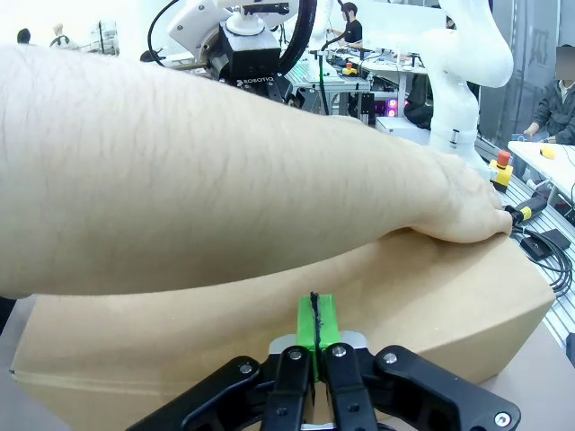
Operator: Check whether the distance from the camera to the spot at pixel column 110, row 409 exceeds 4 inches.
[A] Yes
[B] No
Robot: A
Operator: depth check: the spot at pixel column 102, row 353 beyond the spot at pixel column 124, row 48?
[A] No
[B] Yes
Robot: A
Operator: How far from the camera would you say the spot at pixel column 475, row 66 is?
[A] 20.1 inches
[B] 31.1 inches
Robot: A
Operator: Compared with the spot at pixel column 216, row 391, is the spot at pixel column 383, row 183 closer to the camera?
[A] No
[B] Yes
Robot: A
